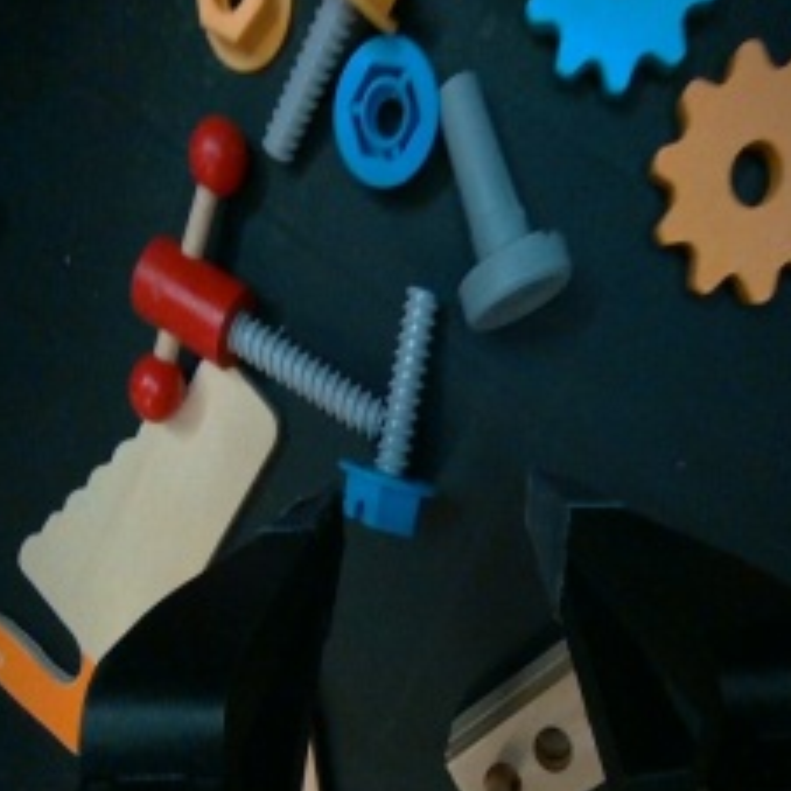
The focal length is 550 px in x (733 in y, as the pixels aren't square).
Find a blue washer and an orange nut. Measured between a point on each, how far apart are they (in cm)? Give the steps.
Blue washer: pixel (390, 99), depth ~ 17.6 cm
Orange nut: pixel (246, 29), depth ~ 17.9 cm
Difference across the image ~ 5.1 cm
Depth difference = 17.9 - 17.6 = 0.3 cm
Total distance = sqrt(difference across the image**2 + depth difference**2) = sqrt(5.1**2 + 0.3**2) = 5.1 cm
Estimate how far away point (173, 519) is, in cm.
22.1
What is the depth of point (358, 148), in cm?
17.4
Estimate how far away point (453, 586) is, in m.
0.198
